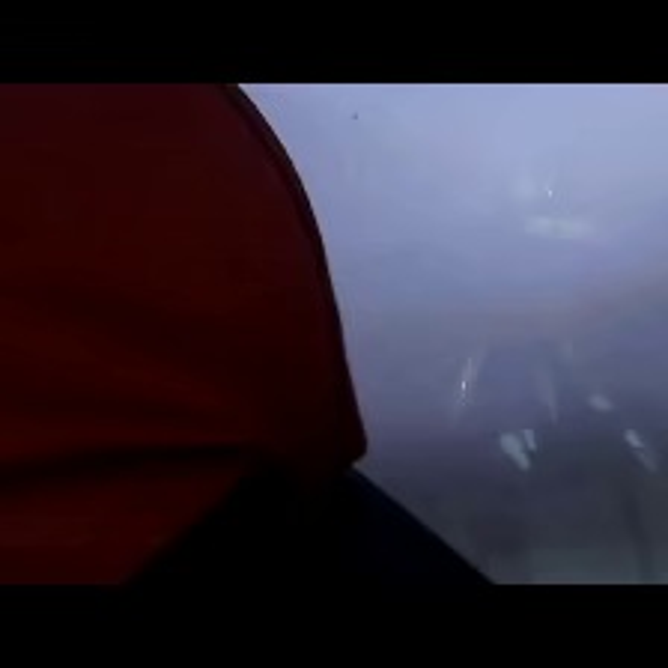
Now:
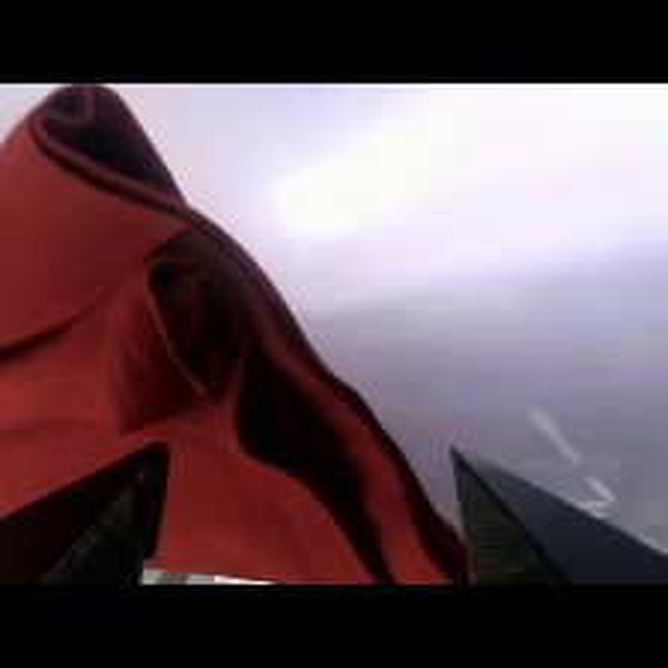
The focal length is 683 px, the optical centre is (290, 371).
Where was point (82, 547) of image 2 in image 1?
on the gripper
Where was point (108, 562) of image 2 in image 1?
on the gripper
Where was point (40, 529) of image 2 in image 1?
on the gripper
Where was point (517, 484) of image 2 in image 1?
on the gripper
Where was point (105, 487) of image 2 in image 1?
on the gripper
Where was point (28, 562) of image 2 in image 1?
on the gripper
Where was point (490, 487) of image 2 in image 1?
on the gripper
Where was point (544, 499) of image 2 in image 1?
on the gripper
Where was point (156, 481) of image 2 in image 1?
on the gripper
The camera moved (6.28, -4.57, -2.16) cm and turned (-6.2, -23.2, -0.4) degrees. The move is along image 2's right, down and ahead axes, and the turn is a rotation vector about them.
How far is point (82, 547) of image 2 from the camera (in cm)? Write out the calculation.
Same point in image 1: it moves with the camera, so can't triangulate
Depth ≈ 11.9 cm
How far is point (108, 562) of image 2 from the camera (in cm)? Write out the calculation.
Same point in image 1: it moves with the camera, so can't triangulate
Depth ≈ 13.2 cm
